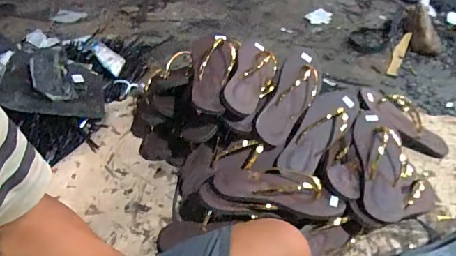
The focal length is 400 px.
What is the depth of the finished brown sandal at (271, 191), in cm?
70.3
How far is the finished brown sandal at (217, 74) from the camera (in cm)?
80.9
